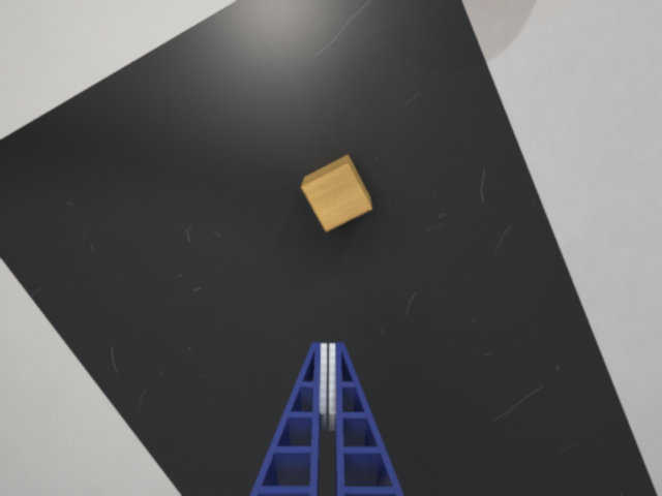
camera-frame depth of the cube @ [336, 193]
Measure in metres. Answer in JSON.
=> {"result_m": 0.206}
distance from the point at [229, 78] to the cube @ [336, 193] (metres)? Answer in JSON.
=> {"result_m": 0.065}
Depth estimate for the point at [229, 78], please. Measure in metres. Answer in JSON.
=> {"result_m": 0.213}
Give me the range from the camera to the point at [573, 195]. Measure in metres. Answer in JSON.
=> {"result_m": 0.225}
